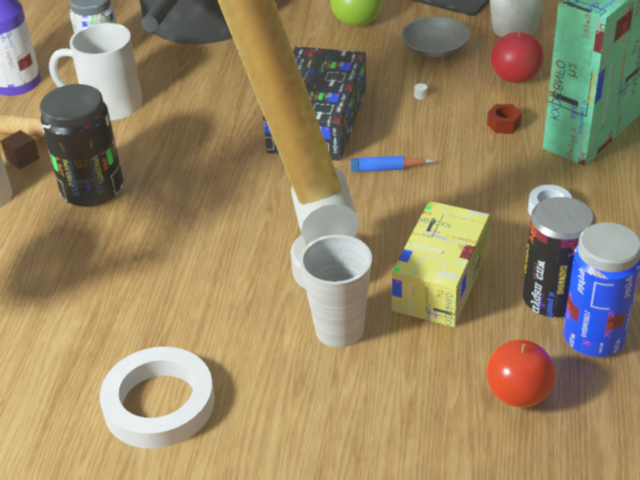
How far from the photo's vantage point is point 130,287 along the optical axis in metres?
1.244

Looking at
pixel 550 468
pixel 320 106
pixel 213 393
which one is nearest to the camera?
pixel 550 468

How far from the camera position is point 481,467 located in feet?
3.402

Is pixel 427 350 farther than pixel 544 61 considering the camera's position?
No

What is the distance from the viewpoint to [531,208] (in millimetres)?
1295

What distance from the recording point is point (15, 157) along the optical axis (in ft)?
4.617

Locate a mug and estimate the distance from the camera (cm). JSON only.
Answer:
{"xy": [105, 67], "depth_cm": 143.6}

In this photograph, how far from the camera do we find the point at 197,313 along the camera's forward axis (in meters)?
1.208

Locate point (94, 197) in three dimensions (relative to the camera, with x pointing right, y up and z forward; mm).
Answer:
(-277, 52, 1340)

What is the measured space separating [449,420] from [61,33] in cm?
93.0

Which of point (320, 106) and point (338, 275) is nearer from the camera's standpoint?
point (338, 275)

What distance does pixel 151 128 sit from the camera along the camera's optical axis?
1.473 m

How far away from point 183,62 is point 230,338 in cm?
56.1

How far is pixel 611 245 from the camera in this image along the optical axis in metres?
1.056

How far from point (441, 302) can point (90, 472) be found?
1.305 feet

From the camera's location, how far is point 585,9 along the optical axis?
4.069 ft

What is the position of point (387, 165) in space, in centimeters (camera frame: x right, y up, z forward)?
(8.5, 9.3, 136.8)

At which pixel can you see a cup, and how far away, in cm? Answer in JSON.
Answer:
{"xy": [341, 298], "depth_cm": 109.9}

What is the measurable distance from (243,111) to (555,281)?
0.545 metres
